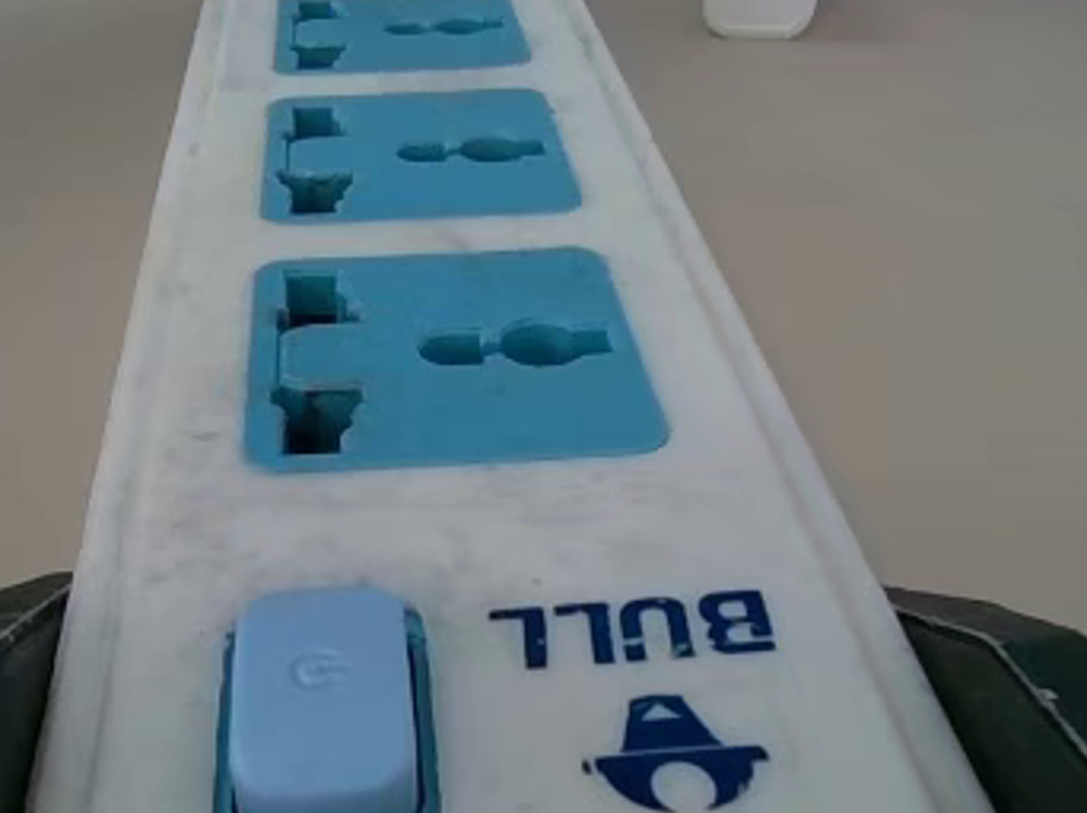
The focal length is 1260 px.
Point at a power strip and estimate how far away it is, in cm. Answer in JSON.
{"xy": [510, 798], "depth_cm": 7.0}
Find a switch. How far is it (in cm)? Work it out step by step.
Position in the image: (325, 760)
Edges: (230, 717), (414, 717)
Apparent size = 414 - 230 = 184 px
Actual size ≈ 1.0 cm
Depth = focal length × actual size / apparent size = 1260 × 1.0 / 184 = 6.8 cm
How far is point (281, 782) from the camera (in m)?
0.068
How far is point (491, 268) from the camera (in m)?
0.119
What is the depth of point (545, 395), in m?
0.102
